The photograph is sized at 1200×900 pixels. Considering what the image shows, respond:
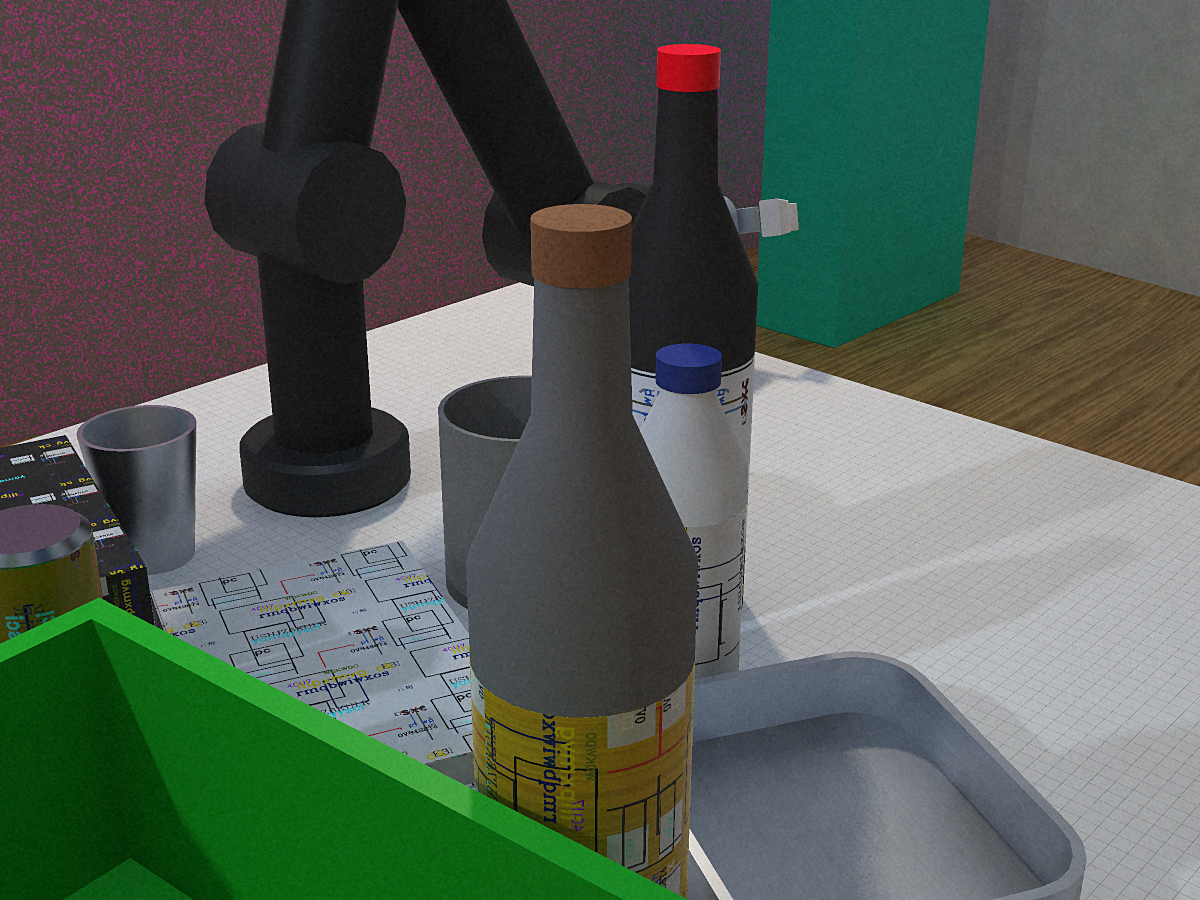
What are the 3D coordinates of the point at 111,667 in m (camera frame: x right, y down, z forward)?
(-0.191, 0.085, 0.585)

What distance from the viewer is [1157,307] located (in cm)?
397.2

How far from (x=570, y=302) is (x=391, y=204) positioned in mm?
472

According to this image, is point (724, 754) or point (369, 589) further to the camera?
point (369, 589)

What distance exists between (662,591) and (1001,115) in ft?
13.839

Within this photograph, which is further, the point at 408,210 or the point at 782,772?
the point at 408,210

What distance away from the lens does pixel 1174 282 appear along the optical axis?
13.453 ft

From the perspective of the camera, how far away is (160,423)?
87.4 centimetres

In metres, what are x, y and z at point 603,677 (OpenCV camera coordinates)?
(0.001, 0.071, 0.465)

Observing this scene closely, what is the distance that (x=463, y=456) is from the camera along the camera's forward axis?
78.4 cm

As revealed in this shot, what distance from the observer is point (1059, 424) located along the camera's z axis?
3260 mm

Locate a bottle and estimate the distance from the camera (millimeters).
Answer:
[585,581], 455 millimeters

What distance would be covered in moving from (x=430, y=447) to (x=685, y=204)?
0.358m

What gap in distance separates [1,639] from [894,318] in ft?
11.225

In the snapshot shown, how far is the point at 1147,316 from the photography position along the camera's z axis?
390.6 centimetres

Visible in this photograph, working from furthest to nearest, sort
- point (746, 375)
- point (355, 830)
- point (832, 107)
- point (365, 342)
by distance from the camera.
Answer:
1. point (832, 107)
2. point (365, 342)
3. point (746, 375)
4. point (355, 830)

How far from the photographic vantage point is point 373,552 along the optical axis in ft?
2.760

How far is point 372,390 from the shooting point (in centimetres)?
111.3
